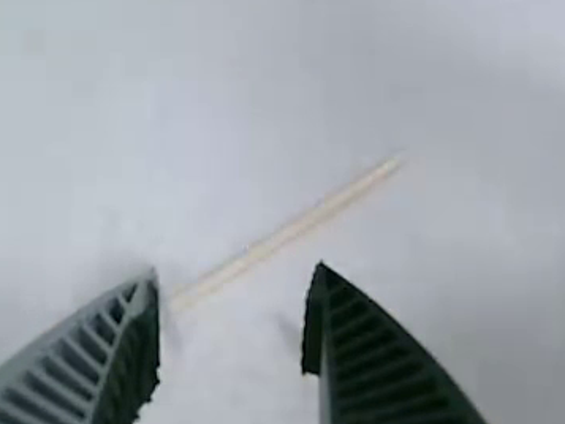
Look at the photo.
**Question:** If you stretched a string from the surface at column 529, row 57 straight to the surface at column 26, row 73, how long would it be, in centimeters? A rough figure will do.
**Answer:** 22 cm

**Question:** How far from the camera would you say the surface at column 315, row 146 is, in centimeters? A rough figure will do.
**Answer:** 29 cm

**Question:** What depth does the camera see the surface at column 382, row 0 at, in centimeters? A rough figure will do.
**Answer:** 35 cm

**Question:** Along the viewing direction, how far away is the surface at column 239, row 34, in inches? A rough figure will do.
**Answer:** 13 in

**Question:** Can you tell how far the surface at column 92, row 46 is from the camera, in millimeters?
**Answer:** 312 mm

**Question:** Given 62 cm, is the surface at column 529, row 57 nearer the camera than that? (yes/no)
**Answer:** yes

